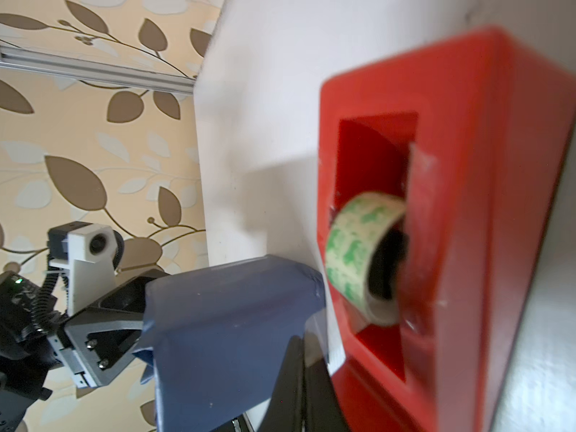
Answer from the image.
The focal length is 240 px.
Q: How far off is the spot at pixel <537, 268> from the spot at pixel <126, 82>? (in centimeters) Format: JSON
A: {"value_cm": 85.8}
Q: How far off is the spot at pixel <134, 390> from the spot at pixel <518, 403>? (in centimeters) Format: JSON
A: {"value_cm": 92.0}
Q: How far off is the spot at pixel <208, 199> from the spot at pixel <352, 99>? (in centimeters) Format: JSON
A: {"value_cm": 59.8}
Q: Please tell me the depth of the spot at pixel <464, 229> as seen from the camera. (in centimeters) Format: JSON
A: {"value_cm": 5.6}
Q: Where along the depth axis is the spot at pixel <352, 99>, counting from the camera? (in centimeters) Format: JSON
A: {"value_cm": 7.4}
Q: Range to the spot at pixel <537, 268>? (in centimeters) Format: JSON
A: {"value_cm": 8.8}
